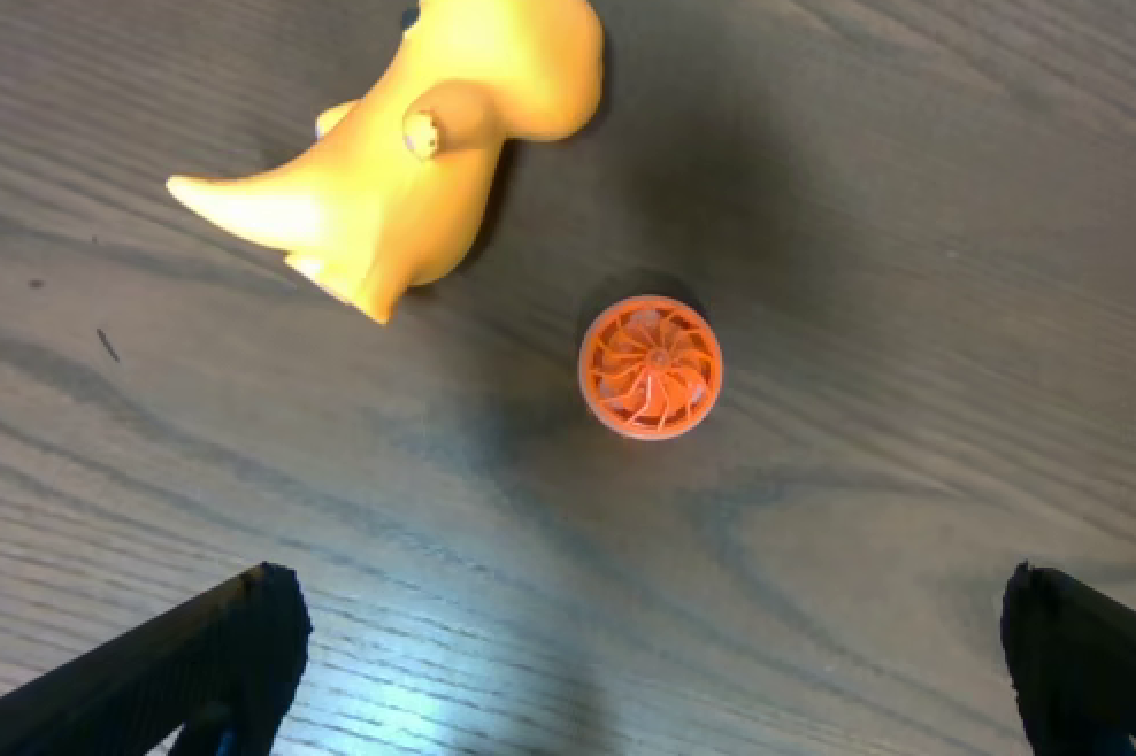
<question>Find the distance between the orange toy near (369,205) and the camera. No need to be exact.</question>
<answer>The depth of the orange toy near (369,205) is 224 millimeters.</answer>
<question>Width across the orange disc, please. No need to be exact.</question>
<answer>The span of the orange disc from edge to edge is 50 millimeters.</answer>
